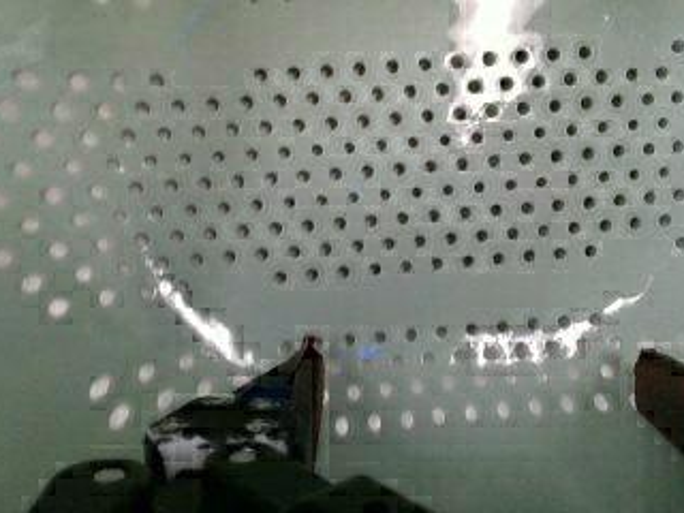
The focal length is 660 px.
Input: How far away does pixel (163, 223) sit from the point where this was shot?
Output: 0.175 m
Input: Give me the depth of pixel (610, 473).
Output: 0.177 m
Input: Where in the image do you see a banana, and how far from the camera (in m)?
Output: I can't answer that: there isn't a banana in the photo.
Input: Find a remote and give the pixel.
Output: I'd need a view that shows the remote, and this one doesn't.
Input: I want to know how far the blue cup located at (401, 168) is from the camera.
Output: I don't see a blue cup.
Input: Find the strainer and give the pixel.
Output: (366, 193)
